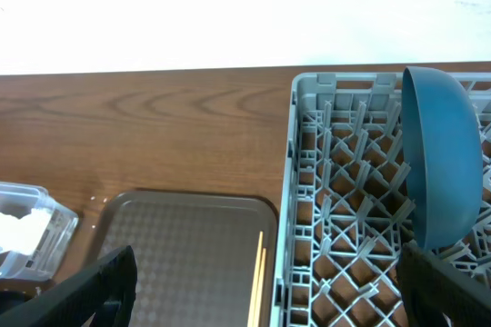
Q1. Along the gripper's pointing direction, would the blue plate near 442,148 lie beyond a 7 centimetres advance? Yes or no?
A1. yes

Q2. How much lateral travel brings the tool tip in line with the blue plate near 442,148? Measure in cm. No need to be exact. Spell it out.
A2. right: fourteen centimetres

